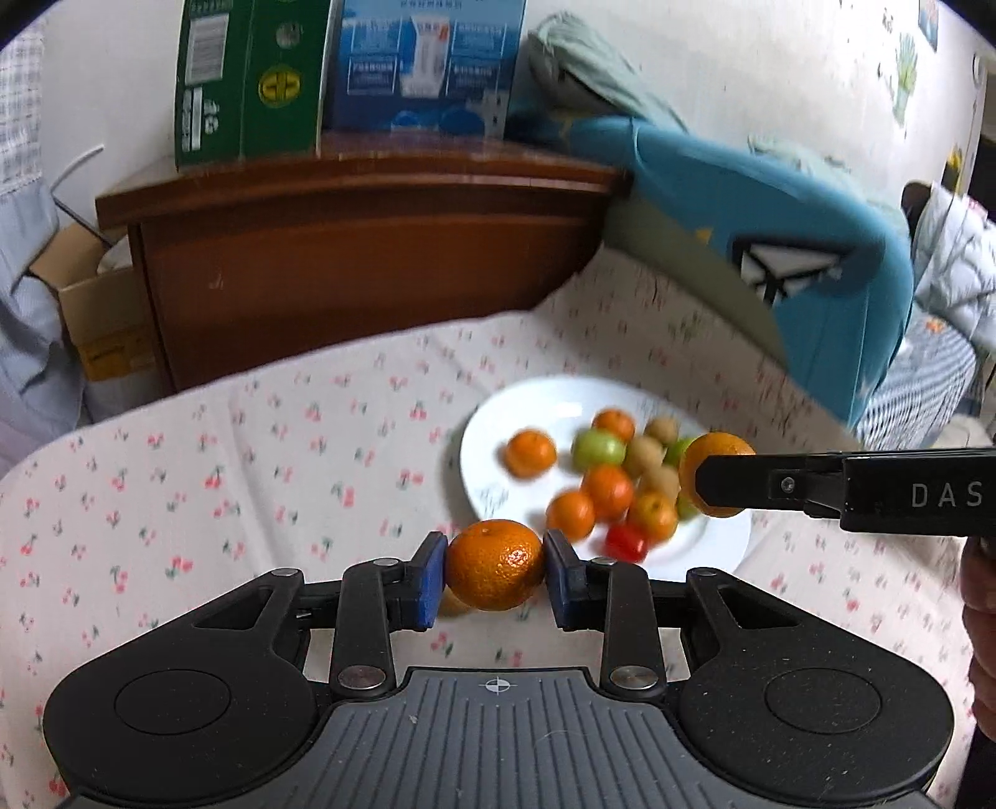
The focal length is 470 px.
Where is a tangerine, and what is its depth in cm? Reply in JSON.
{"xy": [496, 565], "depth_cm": 13.0}
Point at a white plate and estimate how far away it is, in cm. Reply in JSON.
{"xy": [498, 430], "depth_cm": 31.7}
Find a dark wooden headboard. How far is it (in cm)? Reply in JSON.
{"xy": [373, 262], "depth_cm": 37.8}
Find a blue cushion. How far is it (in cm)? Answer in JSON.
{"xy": [808, 268], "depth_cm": 27.7}
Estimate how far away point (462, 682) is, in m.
0.060
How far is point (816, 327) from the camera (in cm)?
28.3
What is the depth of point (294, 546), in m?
0.234
